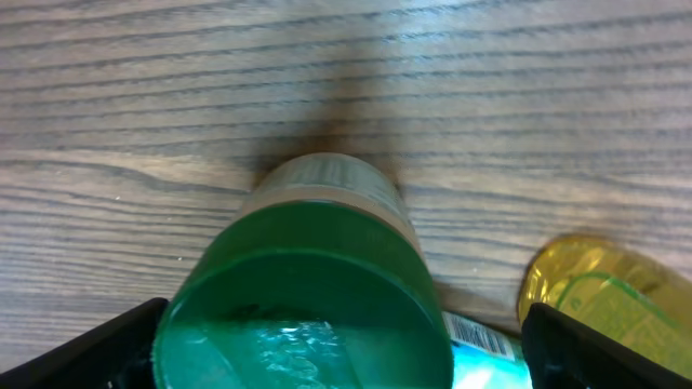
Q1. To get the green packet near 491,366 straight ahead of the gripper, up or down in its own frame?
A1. It's down.

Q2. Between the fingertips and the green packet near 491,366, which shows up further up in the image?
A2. In the image, the fingertips appear further up.

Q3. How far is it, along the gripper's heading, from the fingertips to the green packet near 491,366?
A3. 1.3 in.

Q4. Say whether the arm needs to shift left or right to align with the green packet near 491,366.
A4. Should be right.

